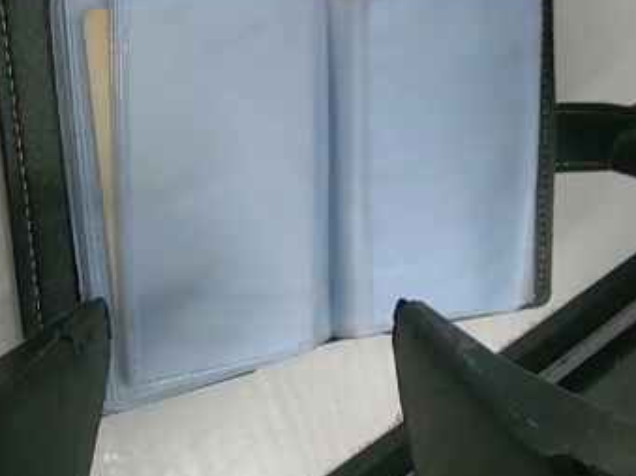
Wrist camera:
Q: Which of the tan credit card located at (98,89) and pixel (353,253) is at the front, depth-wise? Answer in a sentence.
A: The tan credit card located at (98,89) is closer.
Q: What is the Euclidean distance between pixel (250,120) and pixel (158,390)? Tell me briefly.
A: Around 6.6 centimetres.
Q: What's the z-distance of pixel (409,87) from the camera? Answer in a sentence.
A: The camera is 19.8 centimetres from pixel (409,87).
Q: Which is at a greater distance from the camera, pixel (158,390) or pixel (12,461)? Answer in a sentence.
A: Pixel (158,390) is the more distant one.
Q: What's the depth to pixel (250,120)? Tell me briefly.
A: Looks like 17.1 centimetres.
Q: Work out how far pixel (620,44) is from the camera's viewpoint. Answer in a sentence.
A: It's 28.1 centimetres away.
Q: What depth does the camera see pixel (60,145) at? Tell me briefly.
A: Approximately 14.8 centimetres.
